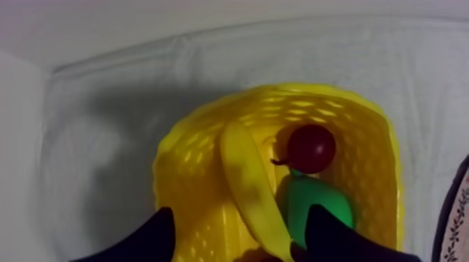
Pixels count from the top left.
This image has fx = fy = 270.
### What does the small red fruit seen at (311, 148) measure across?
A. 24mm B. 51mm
B

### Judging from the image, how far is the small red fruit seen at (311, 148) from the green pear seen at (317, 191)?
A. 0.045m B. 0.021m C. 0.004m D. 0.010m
A

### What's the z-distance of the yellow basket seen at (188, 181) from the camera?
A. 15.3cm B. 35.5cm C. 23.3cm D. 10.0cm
C

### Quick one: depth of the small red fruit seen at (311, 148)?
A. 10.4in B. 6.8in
A

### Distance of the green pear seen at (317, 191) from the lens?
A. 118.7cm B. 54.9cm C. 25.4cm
C

